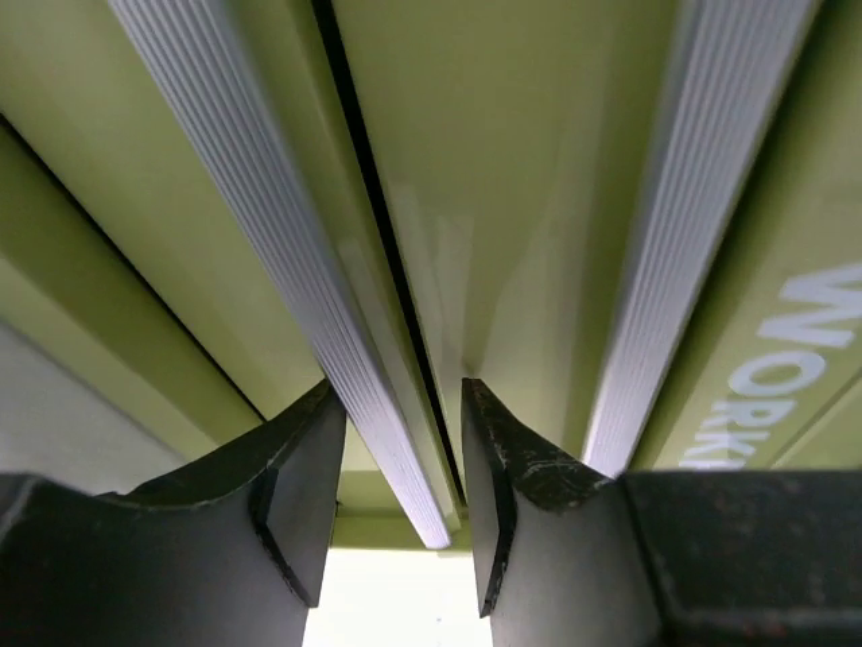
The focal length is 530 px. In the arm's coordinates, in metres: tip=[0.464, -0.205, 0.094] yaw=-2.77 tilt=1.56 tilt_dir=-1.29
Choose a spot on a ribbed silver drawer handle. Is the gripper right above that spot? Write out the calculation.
Ribbed silver drawer handle: at (353, 363)
Where the gripper would land: (401, 388)
Error right in the picture: about -0.029 m
Error up in the picture: about -0.009 m, after correcting for the viewing angle (in raw pixels, the point is above the landing spot)
Picture right, in the arm's axes = (cos(yaw), sin(yaw)) = (cos(-2.77), sin(-2.77)) = (-0.932, -0.363)
Picture up, in the arm's axes = (-sin(yaw), cos(yaw)) = (0.363, -0.932)
Move = error right * picture right + error up * picture up = -0.029 * (-0.932, -0.363) + (-0.009) * (0.363, -0.932) = (0.024, 0.019) m
Target = tip + move = (0.464, -0.205) + (0.024, 0.019) = (0.488, -0.186) m
Distance to move = sqrt(0.024^2 + 0.019^2) = 0.031 m
Lined up (within 0.02 m)? 0.031 >= 0.02, so no
